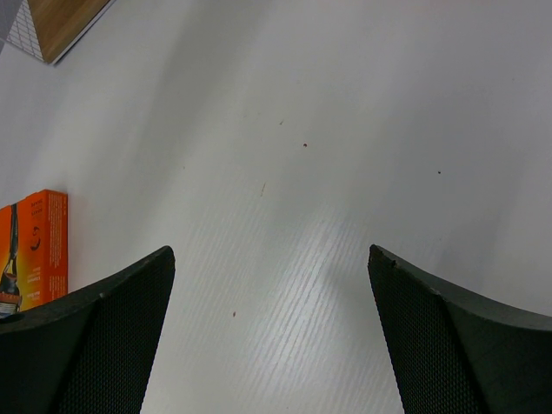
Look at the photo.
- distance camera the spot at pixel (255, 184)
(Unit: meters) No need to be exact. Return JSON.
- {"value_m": 0.27}
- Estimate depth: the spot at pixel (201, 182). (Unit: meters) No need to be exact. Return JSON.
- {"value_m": 0.29}
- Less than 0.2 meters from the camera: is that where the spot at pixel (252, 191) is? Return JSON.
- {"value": false}
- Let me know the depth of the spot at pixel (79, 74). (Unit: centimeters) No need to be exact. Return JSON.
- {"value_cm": 40}
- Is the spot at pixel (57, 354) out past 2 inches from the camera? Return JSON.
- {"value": true}
